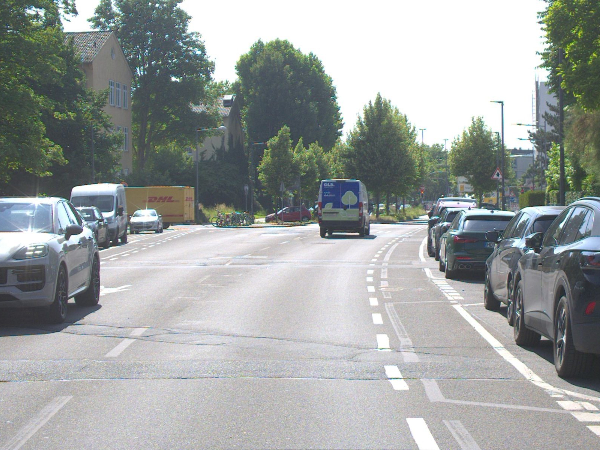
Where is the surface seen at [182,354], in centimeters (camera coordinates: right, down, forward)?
(-120, 132, 1323)

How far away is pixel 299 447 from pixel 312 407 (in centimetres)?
158

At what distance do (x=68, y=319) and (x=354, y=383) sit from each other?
736 centimetres

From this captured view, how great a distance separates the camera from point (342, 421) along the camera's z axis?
9122 mm

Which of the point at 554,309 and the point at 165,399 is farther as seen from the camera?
the point at 554,309

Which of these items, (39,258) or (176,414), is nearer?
(176,414)

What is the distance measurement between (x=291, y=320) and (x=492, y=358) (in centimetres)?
445

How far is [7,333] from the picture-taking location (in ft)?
51.6

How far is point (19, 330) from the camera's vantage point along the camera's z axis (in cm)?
1600

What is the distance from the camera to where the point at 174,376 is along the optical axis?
37.5 ft

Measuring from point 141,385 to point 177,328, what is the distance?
5195 millimetres

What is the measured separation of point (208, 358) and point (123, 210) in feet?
126

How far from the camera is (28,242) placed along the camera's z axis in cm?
1719

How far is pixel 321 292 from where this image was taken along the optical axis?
21764 millimetres

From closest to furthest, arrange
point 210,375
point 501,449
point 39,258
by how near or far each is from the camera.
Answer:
1. point 501,449
2. point 210,375
3. point 39,258

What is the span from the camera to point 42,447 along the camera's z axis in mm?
8146

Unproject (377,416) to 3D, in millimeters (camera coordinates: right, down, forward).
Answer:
(564, 1381, 9340)

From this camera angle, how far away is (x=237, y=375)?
37.7 ft

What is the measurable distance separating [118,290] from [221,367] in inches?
422

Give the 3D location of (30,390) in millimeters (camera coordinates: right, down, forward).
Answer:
(-2221, 1359, 10609)

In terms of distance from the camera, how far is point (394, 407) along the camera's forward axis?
31.9 feet

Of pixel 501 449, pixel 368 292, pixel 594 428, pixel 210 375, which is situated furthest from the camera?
pixel 368 292

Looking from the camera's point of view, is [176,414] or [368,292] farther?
[368,292]
